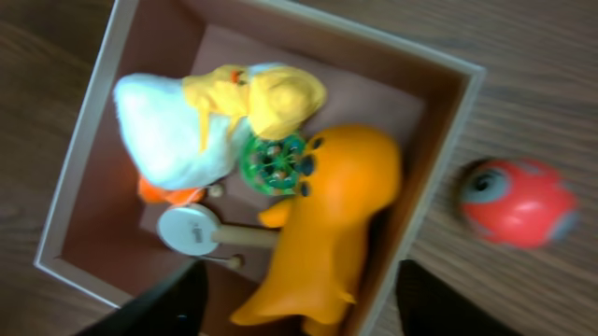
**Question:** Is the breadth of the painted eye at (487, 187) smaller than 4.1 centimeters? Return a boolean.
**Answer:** true

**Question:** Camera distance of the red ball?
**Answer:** 17.6 centimeters

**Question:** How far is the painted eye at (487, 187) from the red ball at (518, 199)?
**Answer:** 1.8 centimeters

